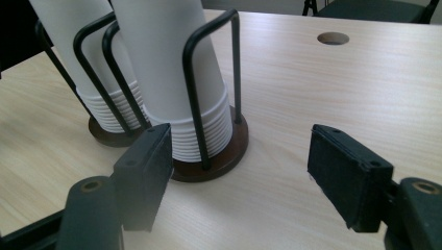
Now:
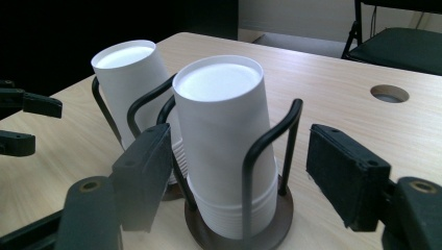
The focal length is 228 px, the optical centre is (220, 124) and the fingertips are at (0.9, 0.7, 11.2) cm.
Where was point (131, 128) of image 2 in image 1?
[81, 61]
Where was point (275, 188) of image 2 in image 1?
[227, 107]
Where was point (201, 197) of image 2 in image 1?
[156, 118]
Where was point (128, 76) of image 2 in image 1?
[69, 5]
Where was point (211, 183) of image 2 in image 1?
[161, 98]
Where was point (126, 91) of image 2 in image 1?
[69, 22]
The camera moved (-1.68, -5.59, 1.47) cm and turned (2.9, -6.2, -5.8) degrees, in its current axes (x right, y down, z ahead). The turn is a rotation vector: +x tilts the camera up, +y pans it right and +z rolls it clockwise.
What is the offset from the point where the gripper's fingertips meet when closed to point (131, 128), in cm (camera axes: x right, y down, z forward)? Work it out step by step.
In image 1: (81, 61)
Lens distortion: small
With the camera's turn undone = (81, 61) rotated by (-2.9, 6.2, 5.8) degrees = (120, 65)
Shift in y = 65 - 128 = -63 px
Pixels from centre = 65 - 124 = -59 px
Depth = (focal length * move down - pixels from centre * move ahead) / shift = (228 * (-5.59) - (-59) * 1.47) / (-63) = (-1274.52 - (-86.73)) / (-63) = -1187.79 / (-63) = 18.9 cm
Right of the camera = (x - centre x) * depth / focal length = (131 - 220) * 18.9 / 228 = -7.4 cm
Down from the camera = (y - centre y) * depth / focal length = (128 - 124) * 18.9 / 228 = 0.3 cm
From the fingertips = (right, down, depth) - fingertips = (-7.4, 0.3, 18.9) - (0.9, 0.7, 11.2) = (-8.3, -0.4, 7.7) cm
Would the fingertips close on that exact spot? no
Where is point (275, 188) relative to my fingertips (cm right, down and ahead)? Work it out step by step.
In image 1: (227, 107)
Lens distortion: small
With the camera's turn undone = (227, 107) rotated by (-2.9, 6.2, 5.8) degrees = (253, 121)
Shift in y = 121 - 188 = -67 px
Pixels from centre = 121 - 124 = -3 px
Depth = (focal length * move down - pixels from centre * move ahead) / shift = (228 * (-5.59) - (-3) * 1.47) / (-67) = (-1274.52 - (-4.41)) / (-67) = -1270.11 / (-67) = 19.0 cm
Right of the camera = (x - centre x) * depth / focal length = (275 - 220) * 19.0 / 228 = 4.6 cm
Down from the camera = (y - centre y) * depth / focal length = (188 - 124) * 19.0 / 228 = 5.3 cm
From the fingertips = (right, down, depth) - fingertips = (4.6, 5.3, 19.0) - (0.9, 0.7, 11.2) = (3.7, 4.6, 7.8) cm
Would the fingertips close on that exact spot? no
